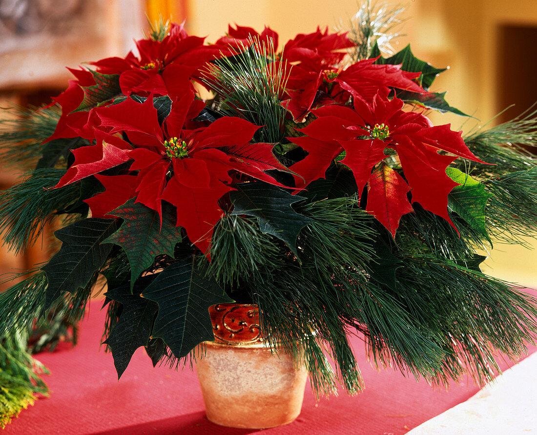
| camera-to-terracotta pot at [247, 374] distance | 1018mm |
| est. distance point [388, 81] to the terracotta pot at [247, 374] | 412mm |
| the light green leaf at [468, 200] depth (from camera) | 935mm |
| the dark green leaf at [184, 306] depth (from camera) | 873mm |
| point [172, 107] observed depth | 925mm |
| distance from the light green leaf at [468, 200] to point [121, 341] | 431mm |
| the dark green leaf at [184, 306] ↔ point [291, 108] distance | 271mm |
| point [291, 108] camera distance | 960mm |
